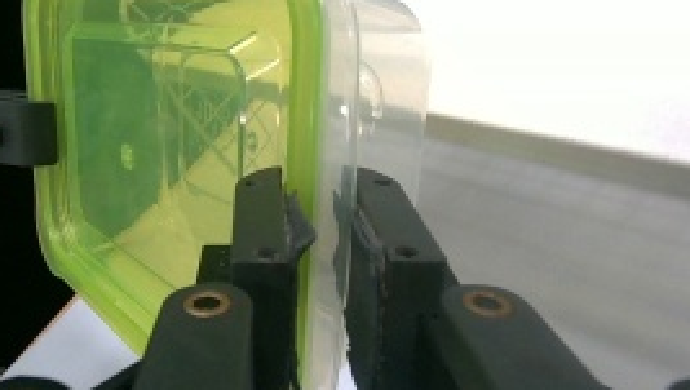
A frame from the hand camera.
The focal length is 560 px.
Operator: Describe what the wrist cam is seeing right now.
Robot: A two-jaw gripper is closed around the edge of a see-through plastic container, part tinted and part clear. The background is very bright at the upper right, with a grey surface below it and a dark area along the left edge.
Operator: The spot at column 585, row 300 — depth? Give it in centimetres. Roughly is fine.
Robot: From the viewpoint of this photo, the spot at column 585, row 300 is 34 centimetres away.
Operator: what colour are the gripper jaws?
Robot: Black or dark grey
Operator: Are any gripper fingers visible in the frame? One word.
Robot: Yes
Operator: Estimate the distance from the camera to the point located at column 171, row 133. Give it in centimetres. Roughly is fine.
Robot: The image puts the point located at column 171, row 133 at a depth of 18 centimetres.
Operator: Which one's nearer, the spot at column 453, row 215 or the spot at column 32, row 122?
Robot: For the spot at column 453, row 215 versus the spot at column 32, row 122, closer to the camera is the spot at column 32, row 122.
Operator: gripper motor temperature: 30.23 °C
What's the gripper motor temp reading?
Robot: The gripper motor temperature is 30.23 °C.
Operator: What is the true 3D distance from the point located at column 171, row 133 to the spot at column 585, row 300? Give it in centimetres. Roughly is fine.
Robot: distance from the point located at column 171, row 133 to the spot at column 585, row 300 is roughly 26 centimetres
